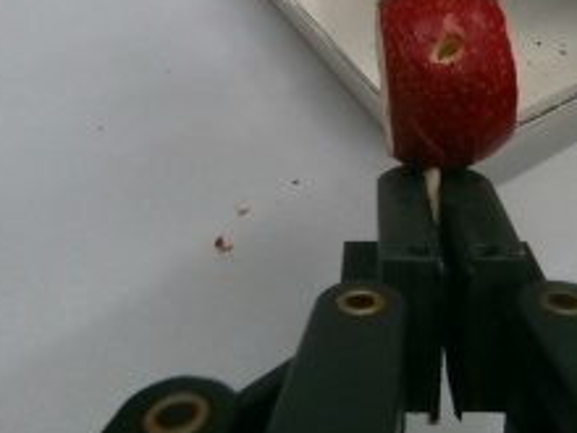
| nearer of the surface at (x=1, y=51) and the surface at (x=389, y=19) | surface at (x=389, y=19) |
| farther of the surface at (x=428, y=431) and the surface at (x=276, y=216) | surface at (x=276, y=216) |
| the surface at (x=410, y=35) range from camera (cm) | 8.4 |
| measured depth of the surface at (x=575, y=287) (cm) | 6.7 |
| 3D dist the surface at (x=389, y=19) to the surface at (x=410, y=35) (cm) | 0.5 |
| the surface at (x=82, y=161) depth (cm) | 15.3 |
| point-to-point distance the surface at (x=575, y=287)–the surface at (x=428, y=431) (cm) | 6.3 |
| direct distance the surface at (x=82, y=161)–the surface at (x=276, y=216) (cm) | 5.2 |
